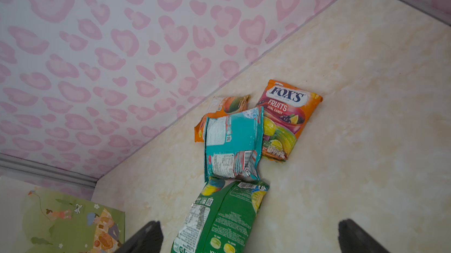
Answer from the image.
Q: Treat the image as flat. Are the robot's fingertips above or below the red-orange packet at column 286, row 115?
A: Below.
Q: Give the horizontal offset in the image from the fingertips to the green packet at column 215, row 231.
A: 4.9 cm left.
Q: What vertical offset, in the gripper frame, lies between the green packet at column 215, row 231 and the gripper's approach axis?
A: 17.0 cm down.
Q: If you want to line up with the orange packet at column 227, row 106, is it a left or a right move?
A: Left.
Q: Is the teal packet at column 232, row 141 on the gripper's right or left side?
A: Left.
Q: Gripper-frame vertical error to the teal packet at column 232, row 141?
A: 10.3 cm down.
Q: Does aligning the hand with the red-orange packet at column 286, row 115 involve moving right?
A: Yes.
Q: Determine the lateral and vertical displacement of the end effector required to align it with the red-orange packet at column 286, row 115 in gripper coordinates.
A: 7.4 cm right, 5.0 cm down.
